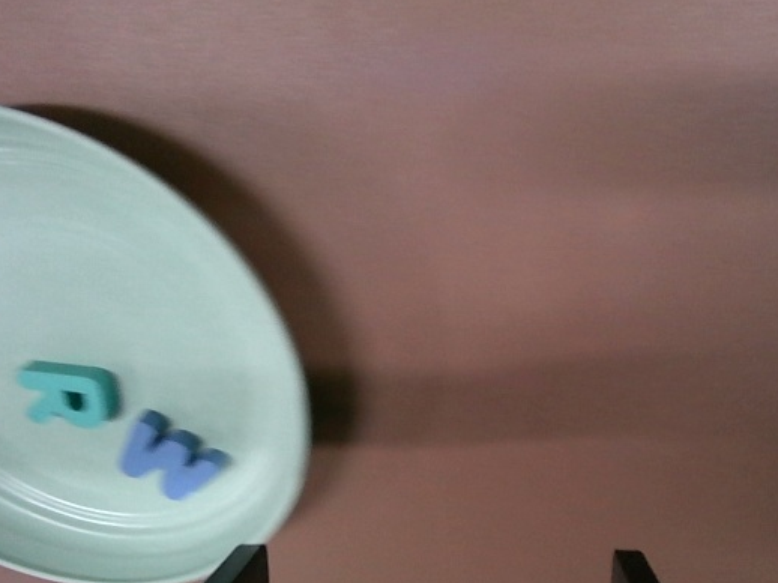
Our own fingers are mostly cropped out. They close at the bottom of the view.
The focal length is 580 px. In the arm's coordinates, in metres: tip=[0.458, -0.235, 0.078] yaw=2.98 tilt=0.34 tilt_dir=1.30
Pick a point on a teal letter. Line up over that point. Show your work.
Teal letter: pixel (80, 395)
Going straight down, the gripper lands at: (459, 422)
Gap right in the image ≈ -0.155 m
Gap up in the image ≈ 0.016 m
Image right, in the arm's axes = (cos(yaw), sin(yaw)) = (cos(2.98), sin(2.98)) = (-0.987, 0.161)
Image up, in the arm's axes = (-sin(yaw), cos(yaw)) = (-0.161, -0.987)
Move = gap right · image right + gap up · image up = -0.155 · (-0.987, 0.161) + 0.016 · (-0.161, -0.987) = (0.150, -0.041) m
Target = tip + move = (0.458, -0.235) + (0.150, -0.041) = (0.608, -0.276) m
Distance to move = √(0.150² + (-0.041)²) = 0.156 m
Already lined up (within 0.02 m)? 0.156 ≥ 0.02, so no
